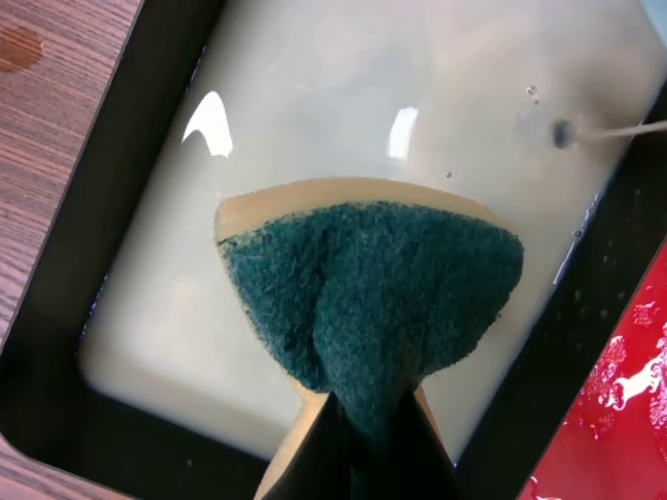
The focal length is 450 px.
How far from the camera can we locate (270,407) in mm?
199

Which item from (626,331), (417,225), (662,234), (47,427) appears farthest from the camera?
(626,331)

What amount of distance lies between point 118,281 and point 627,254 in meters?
0.20

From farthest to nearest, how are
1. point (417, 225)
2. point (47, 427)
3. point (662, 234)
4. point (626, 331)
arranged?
point (626, 331) → point (47, 427) → point (662, 234) → point (417, 225)

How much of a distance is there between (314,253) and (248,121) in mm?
119

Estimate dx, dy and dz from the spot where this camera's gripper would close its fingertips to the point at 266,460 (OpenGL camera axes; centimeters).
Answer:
(-3.7, -5.9, -10.7)

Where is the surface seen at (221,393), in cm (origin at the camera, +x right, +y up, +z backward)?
(-4.8, -6.2, -19.8)

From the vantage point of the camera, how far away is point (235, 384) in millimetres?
198

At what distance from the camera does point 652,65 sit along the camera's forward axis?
6.81 inches

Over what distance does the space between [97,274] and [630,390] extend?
0.771 ft

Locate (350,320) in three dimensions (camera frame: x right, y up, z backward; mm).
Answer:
(3, -12, -80)

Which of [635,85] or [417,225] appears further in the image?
[635,85]

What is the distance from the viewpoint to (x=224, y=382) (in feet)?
0.65

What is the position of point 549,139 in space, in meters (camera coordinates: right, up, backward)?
(0.090, 0.046, -0.179)

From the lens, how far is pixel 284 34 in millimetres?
178

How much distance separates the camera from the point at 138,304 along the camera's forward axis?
0.19 meters

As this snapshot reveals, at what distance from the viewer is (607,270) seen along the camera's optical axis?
0.16 m

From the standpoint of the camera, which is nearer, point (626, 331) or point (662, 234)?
point (662, 234)

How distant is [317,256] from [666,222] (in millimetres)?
136

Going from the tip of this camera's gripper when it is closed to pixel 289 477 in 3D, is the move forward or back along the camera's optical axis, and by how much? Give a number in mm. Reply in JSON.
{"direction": "back", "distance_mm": 34}

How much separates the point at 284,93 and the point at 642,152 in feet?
0.48

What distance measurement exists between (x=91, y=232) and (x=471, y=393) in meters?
0.17

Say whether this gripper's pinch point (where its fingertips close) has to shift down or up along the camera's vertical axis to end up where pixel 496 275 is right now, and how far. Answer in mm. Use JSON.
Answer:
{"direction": "up", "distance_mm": 29}

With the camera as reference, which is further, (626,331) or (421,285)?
(626,331)

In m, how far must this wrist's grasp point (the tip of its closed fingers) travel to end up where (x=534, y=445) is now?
0.10

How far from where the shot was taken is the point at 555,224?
184 mm

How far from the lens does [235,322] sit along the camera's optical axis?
19.4 centimetres
